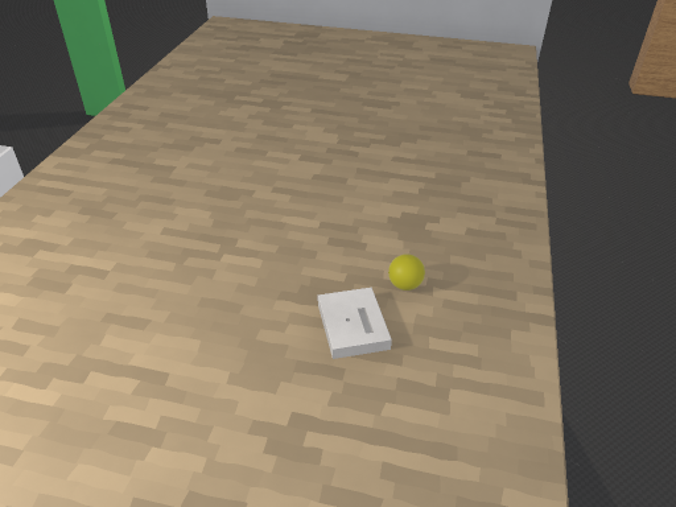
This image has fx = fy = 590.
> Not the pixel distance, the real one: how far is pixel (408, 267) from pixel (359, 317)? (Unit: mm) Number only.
78
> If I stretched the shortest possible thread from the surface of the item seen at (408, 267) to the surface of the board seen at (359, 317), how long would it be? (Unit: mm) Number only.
24
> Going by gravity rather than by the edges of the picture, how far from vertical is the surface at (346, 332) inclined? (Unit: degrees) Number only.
90
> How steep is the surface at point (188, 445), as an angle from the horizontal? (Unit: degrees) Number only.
0
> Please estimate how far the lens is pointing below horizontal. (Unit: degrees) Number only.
40
